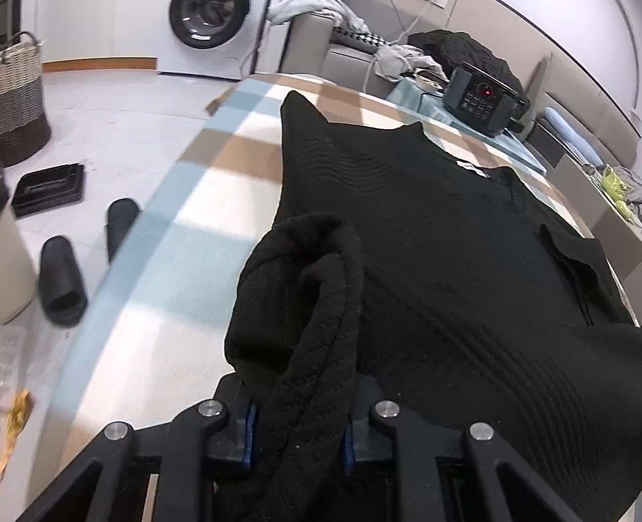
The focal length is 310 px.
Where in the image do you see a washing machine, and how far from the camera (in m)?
[216, 8], 1.380 m

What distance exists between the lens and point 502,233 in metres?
0.24

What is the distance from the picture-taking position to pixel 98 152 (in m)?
1.03

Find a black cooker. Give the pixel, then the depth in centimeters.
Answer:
(486, 97), 88.8 centimeters

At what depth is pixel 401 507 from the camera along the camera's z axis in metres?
0.04

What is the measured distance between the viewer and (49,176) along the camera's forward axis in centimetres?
80.0

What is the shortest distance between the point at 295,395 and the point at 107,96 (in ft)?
6.85

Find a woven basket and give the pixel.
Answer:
(6,97)

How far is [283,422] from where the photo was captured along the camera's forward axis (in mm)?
78

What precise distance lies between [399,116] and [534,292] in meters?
0.40

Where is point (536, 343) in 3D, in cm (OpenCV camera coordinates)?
(13.9, 5.0, 16.1)

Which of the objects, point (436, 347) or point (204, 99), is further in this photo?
point (204, 99)

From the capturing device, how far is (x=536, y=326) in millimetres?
172

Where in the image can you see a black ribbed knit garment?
(450,263)

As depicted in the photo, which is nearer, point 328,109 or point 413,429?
point 413,429

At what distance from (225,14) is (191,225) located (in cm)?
195.8

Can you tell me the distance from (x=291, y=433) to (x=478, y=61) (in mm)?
2177

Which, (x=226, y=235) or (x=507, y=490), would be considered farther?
(x=226, y=235)

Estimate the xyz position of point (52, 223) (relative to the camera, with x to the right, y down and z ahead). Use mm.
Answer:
(-866, -134, 741)

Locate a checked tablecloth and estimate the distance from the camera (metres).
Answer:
[185, 234], 0.190 metres

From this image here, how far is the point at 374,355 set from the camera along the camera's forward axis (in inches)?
5.68

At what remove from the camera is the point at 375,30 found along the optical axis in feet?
6.04
